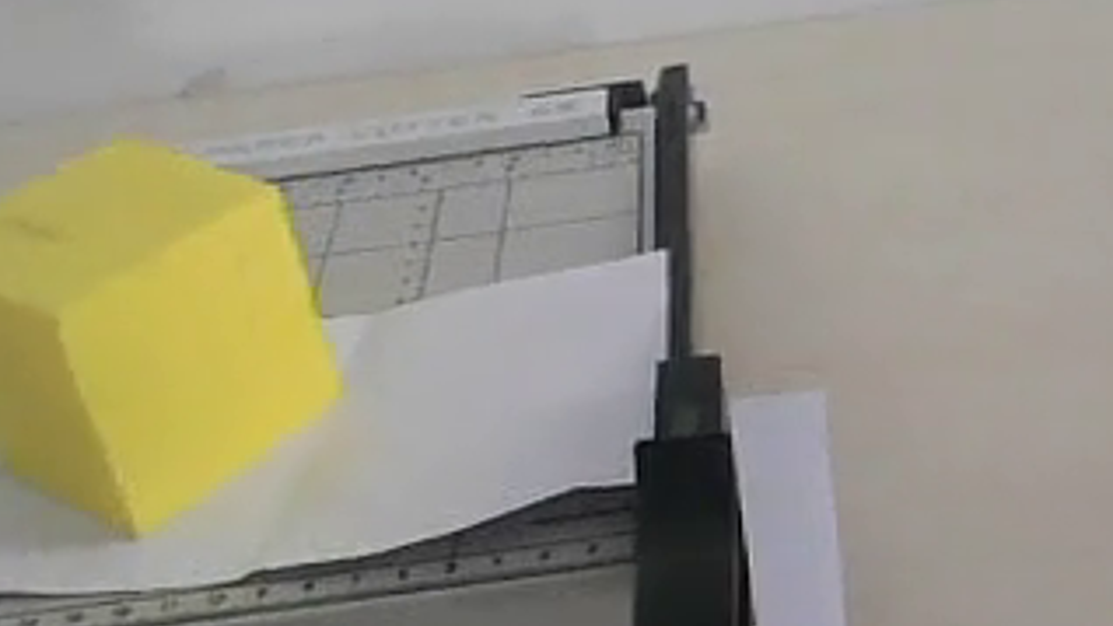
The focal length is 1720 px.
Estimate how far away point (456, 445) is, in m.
0.41
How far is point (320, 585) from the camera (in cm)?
37.6
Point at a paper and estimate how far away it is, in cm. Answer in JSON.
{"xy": [495, 400], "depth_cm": 42.3}
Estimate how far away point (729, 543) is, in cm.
33.0
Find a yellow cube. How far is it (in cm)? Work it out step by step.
Position in the image: (120, 313)
Edge pixels: (59, 172), (217, 488)
Size in the image = √((217 − 59)² + (488 − 172)²) = 353 px
True size ≈ 8.5 cm
Distance = focal length × true size ÷ size in the image = 1720 × 8.5 ÷ 353 = 41.4 cm
